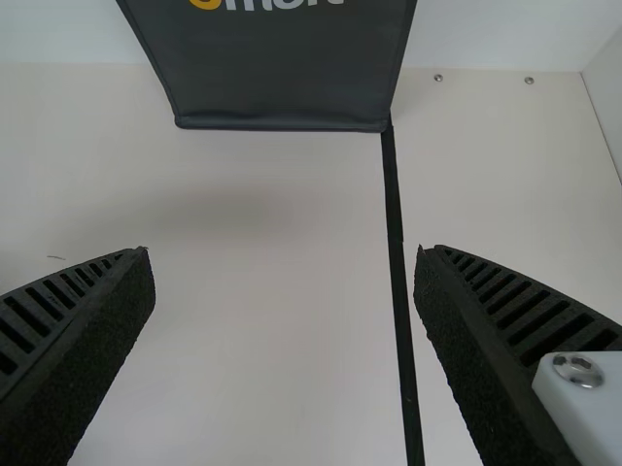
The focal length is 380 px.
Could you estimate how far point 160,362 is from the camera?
40.9 cm

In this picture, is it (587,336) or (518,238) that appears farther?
(518,238)

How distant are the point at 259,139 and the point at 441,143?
251 millimetres

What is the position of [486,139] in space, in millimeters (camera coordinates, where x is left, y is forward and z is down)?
(-244, 530, -130)

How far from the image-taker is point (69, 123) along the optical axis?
1.762ft

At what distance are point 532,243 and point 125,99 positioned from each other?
0.590 metres

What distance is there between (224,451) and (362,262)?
24.8cm

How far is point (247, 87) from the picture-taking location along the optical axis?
0.469m

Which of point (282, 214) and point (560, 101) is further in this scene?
point (560, 101)

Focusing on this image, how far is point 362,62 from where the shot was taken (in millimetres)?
438

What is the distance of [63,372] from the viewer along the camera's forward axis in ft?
0.229

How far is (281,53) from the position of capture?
1.393 ft

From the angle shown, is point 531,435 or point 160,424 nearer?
point 531,435

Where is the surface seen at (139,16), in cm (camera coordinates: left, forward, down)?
(17.4, 38.1, -21.9)

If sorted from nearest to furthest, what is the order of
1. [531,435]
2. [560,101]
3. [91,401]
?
1. [531,435]
2. [91,401]
3. [560,101]

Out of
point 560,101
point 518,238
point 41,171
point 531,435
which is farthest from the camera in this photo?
point 560,101

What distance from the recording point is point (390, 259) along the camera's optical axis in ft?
1.504

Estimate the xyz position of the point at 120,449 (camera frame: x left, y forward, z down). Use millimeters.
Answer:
(191, 376, 217)

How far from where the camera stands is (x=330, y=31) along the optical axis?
0.399 meters

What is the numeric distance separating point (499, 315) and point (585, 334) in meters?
0.015

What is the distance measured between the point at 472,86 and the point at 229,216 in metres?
0.407

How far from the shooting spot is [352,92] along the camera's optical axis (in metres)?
0.479

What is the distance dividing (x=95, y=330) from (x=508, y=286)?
0.303 feet
